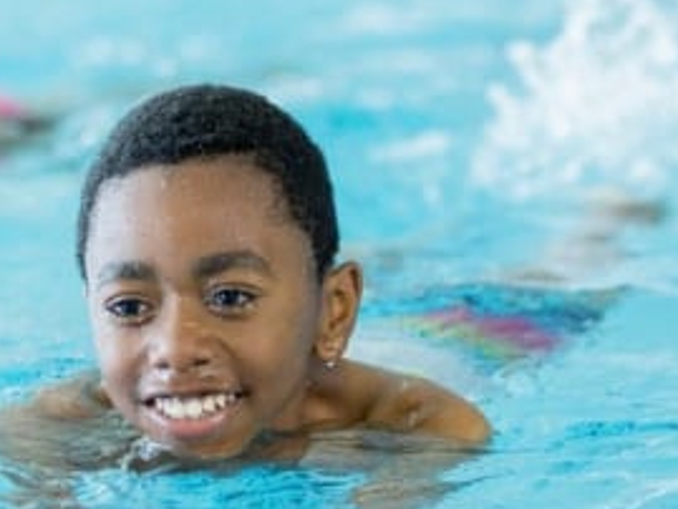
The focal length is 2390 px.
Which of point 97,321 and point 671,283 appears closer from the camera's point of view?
point 97,321

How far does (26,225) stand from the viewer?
16.7 ft

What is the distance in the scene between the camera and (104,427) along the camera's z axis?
3566mm

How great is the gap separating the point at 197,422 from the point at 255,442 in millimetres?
198

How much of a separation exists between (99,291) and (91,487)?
1.08 feet

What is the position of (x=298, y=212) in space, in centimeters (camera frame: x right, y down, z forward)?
(-6, -6, 331)

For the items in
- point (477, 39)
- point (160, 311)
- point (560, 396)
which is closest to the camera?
point (160, 311)

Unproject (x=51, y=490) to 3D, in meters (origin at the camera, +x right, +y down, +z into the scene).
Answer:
(-0.41, 0.34, 3.41)

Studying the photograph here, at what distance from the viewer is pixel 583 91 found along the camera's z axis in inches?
243

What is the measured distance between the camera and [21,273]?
15.6 feet

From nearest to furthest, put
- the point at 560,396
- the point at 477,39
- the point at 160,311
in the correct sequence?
the point at 160,311
the point at 560,396
the point at 477,39

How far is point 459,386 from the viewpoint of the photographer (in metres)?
3.96

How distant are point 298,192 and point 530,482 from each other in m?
0.57

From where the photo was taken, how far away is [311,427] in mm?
3553

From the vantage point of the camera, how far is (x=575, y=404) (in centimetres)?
392

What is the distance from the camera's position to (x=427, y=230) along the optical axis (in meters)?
5.14

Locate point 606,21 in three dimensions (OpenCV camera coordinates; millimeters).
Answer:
(748, -654, 6720)

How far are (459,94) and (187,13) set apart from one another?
1.25 metres

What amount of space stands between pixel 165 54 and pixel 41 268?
2.00 metres

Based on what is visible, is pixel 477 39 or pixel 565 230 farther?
pixel 477 39

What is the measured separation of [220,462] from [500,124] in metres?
2.66

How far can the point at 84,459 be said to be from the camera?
11.5 feet

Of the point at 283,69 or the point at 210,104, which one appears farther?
the point at 283,69
